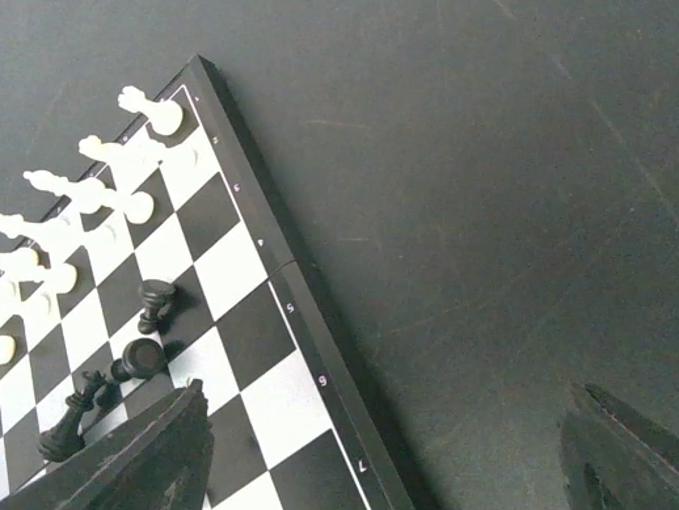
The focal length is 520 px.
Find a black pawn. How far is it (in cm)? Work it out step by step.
Location: (157, 293)
Edges: (155, 330), (157, 280)
Size in the image = √((157 - 155)² + (330 - 280)²) = 50 px
True size ≈ 2.3 cm
Depth = focal length · true size / size in the image = 520 · 2.3 / 50 = 23.9 cm
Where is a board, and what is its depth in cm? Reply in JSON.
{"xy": [303, 477], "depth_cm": 17.8}
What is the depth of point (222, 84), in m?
0.269
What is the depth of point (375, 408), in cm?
17.8
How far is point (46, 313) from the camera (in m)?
0.278
